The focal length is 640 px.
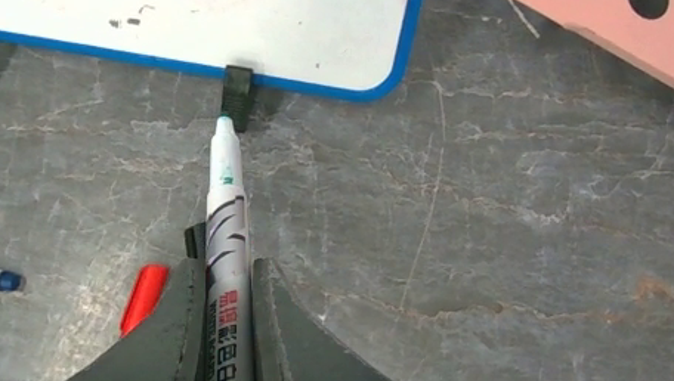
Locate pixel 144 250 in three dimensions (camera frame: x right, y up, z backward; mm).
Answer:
(-97, -30, -310)

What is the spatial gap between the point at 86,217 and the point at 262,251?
9.2 cm

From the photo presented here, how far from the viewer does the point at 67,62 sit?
331 millimetres

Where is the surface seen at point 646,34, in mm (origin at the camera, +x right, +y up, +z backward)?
(123, 63, -278)

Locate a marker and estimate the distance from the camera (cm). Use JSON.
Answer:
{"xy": [223, 189], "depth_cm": 15.5}

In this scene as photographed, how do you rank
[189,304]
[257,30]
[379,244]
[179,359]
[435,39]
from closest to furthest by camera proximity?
1. [179,359]
2. [189,304]
3. [257,30]
4. [379,244]
5. [435,39]

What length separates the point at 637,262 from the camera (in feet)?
1.05

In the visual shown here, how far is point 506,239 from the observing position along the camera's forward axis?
32.1cm

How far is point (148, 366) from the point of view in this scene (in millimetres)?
78

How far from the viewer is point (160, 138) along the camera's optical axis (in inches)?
12.74

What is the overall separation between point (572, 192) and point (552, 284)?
46 millimetres

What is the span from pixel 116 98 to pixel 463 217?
0.19 metres

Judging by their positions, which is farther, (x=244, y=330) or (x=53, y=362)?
(x=53, y=362)

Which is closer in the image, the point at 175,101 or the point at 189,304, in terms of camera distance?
the point at 189,304

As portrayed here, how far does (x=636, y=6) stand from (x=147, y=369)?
0.888 ft

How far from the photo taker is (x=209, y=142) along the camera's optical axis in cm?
32.4

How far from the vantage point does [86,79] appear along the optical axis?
0.33 metres

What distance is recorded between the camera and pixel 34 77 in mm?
328
